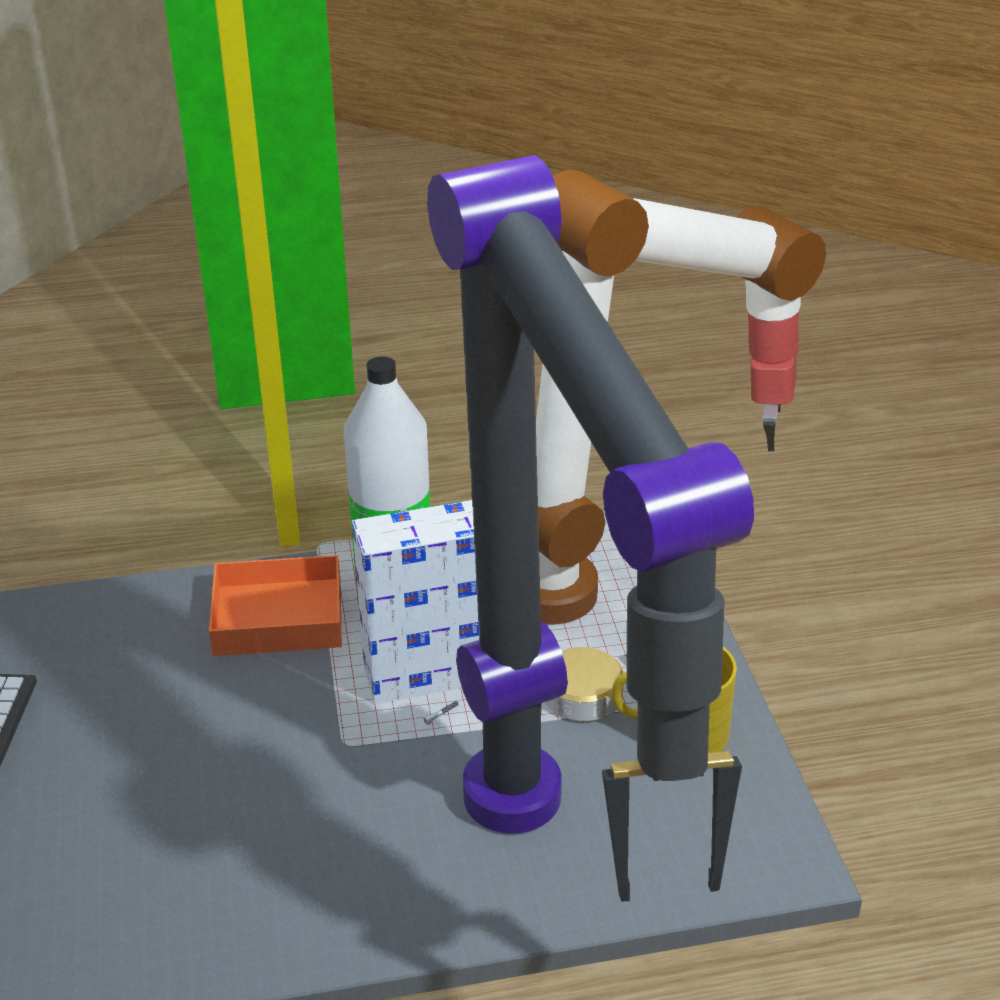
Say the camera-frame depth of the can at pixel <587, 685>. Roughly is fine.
1.6 m.
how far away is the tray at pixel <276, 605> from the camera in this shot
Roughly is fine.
1.8 m.
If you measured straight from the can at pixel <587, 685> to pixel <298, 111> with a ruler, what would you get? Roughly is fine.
2.1 m.
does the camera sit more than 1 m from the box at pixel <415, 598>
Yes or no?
Yes.
